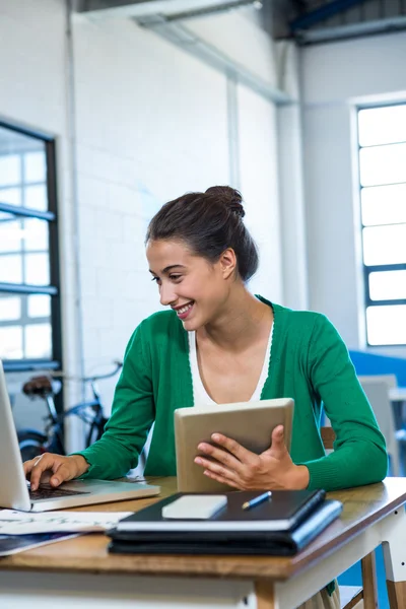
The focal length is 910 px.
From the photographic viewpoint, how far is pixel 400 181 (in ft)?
28.3

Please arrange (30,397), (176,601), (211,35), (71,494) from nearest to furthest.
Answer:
(176,601) < (71,494) < (30,397) < (211,35)

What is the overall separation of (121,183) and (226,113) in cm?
205

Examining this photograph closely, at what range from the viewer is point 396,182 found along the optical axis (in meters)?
8.63

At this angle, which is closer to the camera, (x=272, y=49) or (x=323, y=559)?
(x=323, y=559)

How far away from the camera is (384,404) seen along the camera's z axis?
16.3ft

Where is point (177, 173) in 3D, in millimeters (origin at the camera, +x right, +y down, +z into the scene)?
(-189, -958, 6633)

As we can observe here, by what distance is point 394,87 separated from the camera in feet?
27.6

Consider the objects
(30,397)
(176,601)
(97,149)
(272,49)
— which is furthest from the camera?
(272,49)

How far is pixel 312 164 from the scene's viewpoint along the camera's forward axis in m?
8.87

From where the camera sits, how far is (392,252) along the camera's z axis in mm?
8594

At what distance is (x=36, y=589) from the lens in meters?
1.09

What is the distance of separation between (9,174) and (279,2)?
4732 mm

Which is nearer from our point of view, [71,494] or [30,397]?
[71,494]

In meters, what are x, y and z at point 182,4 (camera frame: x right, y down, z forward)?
(-0.13, -1.92, 5.82)

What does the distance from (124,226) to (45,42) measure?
4.17 feet

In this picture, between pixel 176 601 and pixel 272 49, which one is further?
pixel 272 49

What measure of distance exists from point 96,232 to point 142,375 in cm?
364

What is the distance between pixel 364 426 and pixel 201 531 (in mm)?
775

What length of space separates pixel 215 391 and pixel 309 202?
713 cm

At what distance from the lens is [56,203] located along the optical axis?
5.29 metres

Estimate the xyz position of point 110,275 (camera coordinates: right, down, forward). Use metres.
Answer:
(-0.58, -0.18, 5.68)

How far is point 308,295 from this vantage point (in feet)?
28.9
